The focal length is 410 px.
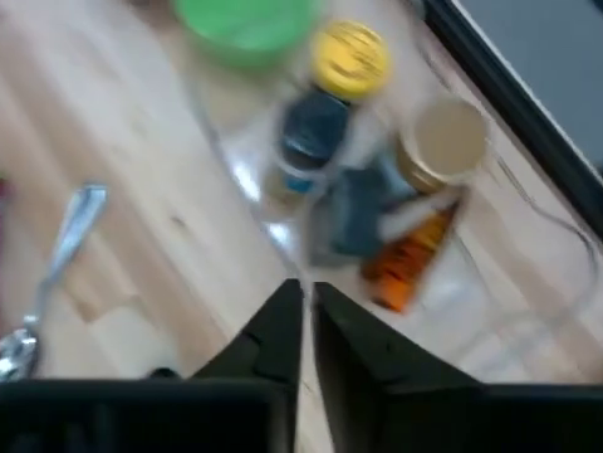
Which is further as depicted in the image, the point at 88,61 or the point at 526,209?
the point at 526,209

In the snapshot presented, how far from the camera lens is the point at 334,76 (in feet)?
0.819

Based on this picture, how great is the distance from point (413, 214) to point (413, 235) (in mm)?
16

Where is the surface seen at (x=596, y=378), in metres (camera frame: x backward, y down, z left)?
(-0.369, 0.131, -0.253)

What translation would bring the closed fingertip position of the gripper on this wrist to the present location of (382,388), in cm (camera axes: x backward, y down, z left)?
(5.2, 0.3, -0.9)

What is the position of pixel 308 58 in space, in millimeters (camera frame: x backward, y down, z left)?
(-377, -154, -6)

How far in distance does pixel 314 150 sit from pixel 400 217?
0.296ft

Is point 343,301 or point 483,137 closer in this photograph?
point 343,301

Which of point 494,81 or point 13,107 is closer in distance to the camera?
point 13,107

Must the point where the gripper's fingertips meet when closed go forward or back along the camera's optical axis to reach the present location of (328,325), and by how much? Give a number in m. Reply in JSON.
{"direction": "back", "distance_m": 0.028}

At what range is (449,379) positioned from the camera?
59 mm

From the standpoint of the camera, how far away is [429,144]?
0.251 meters

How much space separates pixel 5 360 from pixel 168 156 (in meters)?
0.191

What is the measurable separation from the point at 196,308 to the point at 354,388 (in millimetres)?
268

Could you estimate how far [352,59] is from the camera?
253mm

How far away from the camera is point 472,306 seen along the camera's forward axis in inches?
14.19

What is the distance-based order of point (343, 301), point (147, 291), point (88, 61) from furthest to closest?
1. point (88, 61)
2. point (147, 291)
3. point (343, 301)

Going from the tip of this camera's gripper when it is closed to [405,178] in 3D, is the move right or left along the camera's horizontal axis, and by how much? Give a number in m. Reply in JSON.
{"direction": "right", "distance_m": 0.063}

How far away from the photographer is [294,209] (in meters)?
0.347

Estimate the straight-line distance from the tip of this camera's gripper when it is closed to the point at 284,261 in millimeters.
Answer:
228

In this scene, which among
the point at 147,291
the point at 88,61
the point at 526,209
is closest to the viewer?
the point at 147,291

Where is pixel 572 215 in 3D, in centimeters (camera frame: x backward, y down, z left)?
(-39.6, -1.0, -25.0)

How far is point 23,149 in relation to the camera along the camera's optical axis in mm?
314

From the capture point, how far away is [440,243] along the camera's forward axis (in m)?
0.270

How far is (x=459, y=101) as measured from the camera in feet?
0.855

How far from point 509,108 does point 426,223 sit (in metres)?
0.184

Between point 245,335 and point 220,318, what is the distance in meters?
0.257
